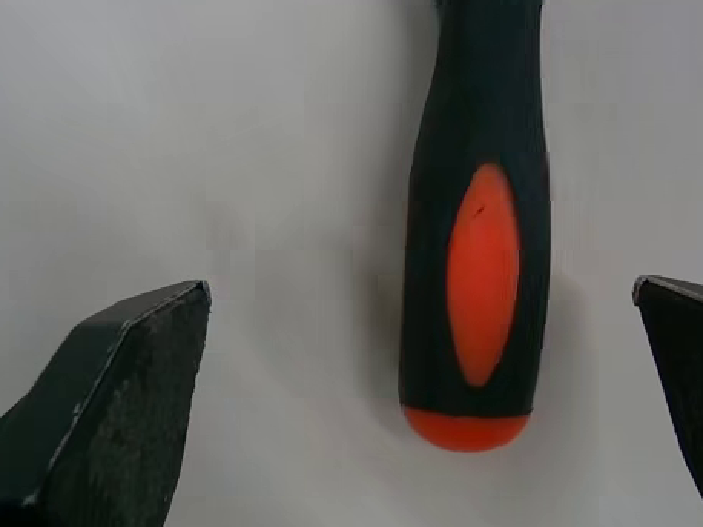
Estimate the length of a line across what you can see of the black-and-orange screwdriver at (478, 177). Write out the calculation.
Real size ≈ 2.4 cm
Opposite edges: (410, 174), (546, 181)
Apparent size = √((546 − 410)² + (181 − 174)²) = 136 px
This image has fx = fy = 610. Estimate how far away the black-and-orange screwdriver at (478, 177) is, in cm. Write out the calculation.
Distance from the camera = focal length × real size / apparent size = 610 × 2.4 / 136 = 10.8 cm
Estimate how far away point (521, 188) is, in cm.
10.3
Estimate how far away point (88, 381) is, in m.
0.062
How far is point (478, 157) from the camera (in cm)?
10.3
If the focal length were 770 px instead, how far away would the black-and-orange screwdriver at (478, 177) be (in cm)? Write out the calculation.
Distance from the camera = focal length × real size / apparent size = 770 × 2.4 / 136 = 13.6 cm
